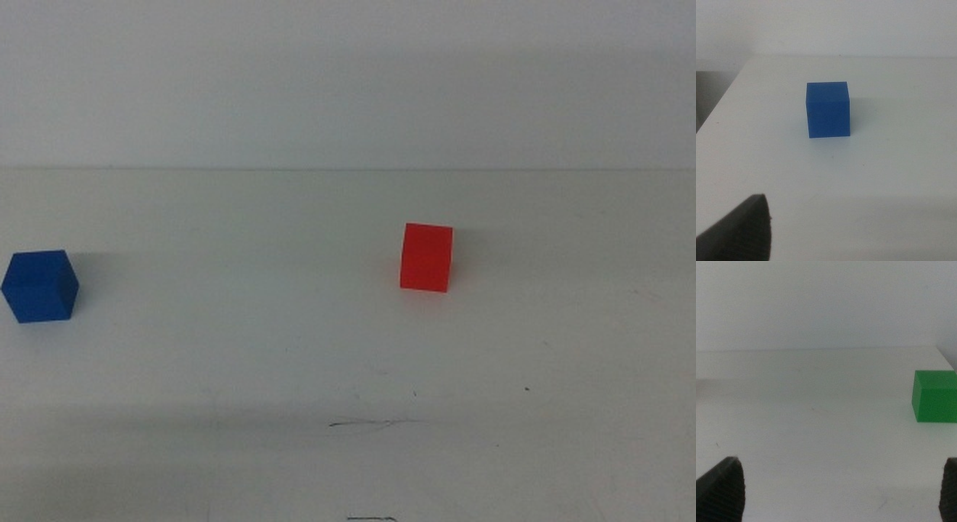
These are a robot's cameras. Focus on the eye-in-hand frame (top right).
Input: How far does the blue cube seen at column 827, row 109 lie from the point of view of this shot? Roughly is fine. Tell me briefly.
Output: The depth of the blue cube seen at column 827, row 109 is 38 centimetres.
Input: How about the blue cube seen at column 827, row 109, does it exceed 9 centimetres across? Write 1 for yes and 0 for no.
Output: 0
